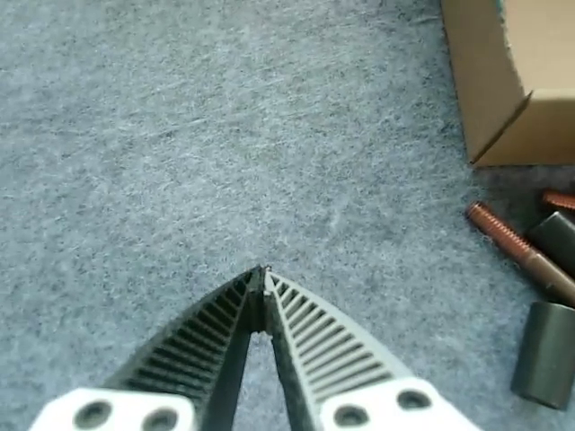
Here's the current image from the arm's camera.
**Question:** The surface at x=238, y=131 from the surface at x=76, y=411, distance (millimetres)? Tell me briefly.
**Answer:** approx 144 mm

**Question:** distance from camera to the surface at x=104, y=252 (millimetres)? Tell me briefly.
**Answer:** 178 mm or so.

**Question:** Compute the depth of the surface at x=556, y=28 in camera coordinates. Use millimetres. Tell me briefly.
**Answer:** Around 147 mm.

**Question:** The surface at x=188, y=398 to the surface at x=453, y=207, how far (millimetres)? Tell me briefly.
**Answer:** 136 mm

**Question:** Looking at this photo, what's the depth of the surface at x=453, y=207 (millimetres)? Tell me briefly.
**Answer:** Its depth is about 174 mm.

**Question:** What distance separates the surface at x=454, y=359 from the camera (millimetres)? Tell me briefly.
**Answer:** I'd estimate 155 mm.

